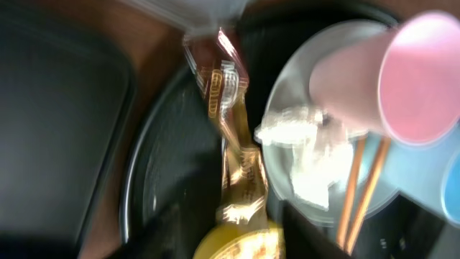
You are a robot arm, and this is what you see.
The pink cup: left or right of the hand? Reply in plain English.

The lateral correction needed for the pink cup is to the right.

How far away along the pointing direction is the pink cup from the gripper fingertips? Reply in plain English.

Along the tool axis, the pink cup sits beyond the tool tip by 0.09 m.

